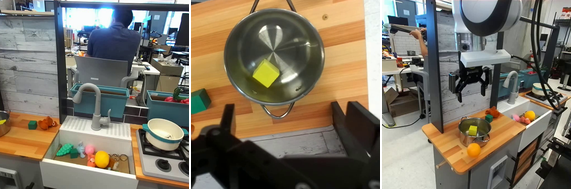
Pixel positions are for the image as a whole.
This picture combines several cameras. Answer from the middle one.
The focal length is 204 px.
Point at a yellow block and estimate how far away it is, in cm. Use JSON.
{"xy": [266, 72], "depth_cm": 29.6}
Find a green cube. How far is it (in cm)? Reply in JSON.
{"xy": [197, 101], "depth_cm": 32.9}
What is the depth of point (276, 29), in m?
0.289
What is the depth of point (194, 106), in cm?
33.3
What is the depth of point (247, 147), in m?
0.092
